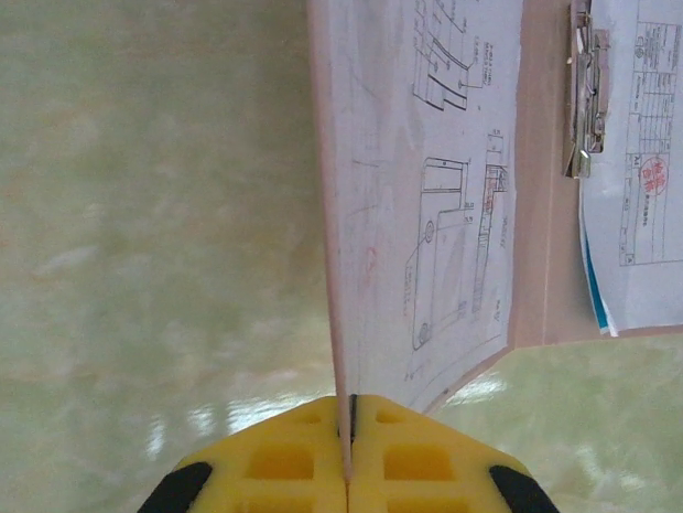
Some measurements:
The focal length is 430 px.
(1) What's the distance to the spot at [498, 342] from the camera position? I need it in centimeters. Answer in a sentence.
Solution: It's 26.0 centimeters away.
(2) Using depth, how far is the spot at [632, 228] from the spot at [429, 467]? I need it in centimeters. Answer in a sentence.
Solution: I'd say 26.5 centimeters.
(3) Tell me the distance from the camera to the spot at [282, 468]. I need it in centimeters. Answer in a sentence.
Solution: It's about 7.1 centimeters away.
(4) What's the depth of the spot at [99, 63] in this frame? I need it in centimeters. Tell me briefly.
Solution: Somewhere near 20.3 centimeters.
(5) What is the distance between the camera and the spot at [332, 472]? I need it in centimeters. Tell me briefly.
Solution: 6.3 centimeters, roughly.
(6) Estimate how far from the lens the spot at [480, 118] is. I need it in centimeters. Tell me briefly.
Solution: Close to 21.5 centimeters.
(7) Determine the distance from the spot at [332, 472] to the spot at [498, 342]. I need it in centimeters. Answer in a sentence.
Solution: I get 22.0 centimeters.
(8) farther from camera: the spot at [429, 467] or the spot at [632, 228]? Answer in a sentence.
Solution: It would be the spot at [632, 228].
